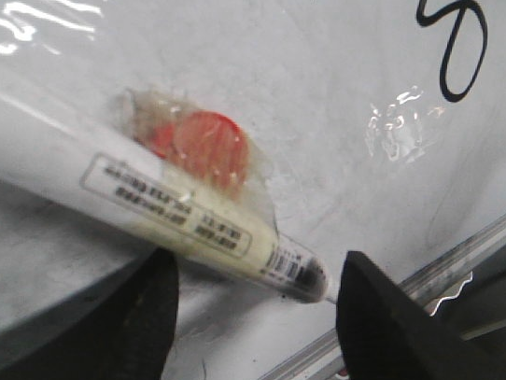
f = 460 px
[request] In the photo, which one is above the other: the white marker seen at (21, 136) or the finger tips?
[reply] the white marker seen at (21, 136)
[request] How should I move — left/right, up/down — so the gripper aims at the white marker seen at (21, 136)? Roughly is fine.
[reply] left: 4 centimetres, up: 5 centimetres
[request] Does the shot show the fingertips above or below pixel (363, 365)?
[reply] above
